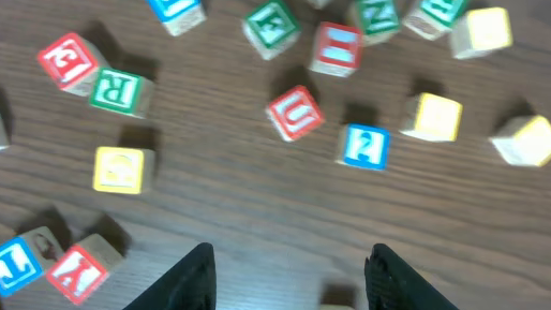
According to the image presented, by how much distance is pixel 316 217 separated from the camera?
281mm

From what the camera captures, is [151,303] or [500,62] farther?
[500,62]

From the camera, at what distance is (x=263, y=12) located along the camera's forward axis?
0.25 metres

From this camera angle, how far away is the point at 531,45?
0.955 ft

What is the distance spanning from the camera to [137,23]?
0.887ft

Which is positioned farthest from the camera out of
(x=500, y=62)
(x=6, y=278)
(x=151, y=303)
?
(x=500, y=62)

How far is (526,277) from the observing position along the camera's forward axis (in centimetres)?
29.3

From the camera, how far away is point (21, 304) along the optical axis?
0.879 ft

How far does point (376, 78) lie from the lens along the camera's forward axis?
0.28 meters

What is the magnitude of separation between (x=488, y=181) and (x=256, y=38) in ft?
0.74

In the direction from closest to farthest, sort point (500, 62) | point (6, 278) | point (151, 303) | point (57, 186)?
point (151, 303) < point (6, 278) < point (57, 186) < point (500, 62)

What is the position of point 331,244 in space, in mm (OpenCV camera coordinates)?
(46, 71, 282)

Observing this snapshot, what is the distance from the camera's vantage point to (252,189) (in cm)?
27.7

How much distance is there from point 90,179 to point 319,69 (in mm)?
195

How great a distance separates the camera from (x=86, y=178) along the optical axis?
0.884ft

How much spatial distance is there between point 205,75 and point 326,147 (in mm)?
112

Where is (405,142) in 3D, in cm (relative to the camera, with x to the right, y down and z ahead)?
(10.8, -1.1, 28.5)

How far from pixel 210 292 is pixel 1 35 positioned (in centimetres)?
28.3

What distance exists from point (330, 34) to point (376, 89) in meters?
0.06

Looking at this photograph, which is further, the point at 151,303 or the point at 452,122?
the point at 452,122

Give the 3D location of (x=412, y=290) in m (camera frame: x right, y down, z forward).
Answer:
(0.027, 0.027, 0.069)

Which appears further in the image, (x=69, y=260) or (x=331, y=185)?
(x=331, y=185)

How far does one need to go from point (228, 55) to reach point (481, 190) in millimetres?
239
